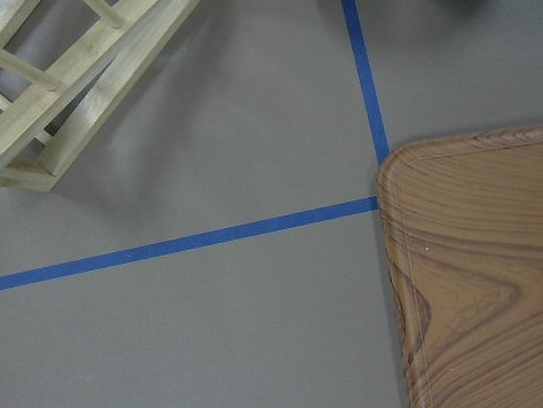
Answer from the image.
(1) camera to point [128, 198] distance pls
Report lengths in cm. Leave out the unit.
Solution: 40.9
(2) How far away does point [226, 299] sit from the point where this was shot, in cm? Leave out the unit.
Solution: 40.2
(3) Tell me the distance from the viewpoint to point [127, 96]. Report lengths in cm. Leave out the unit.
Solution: 41.0
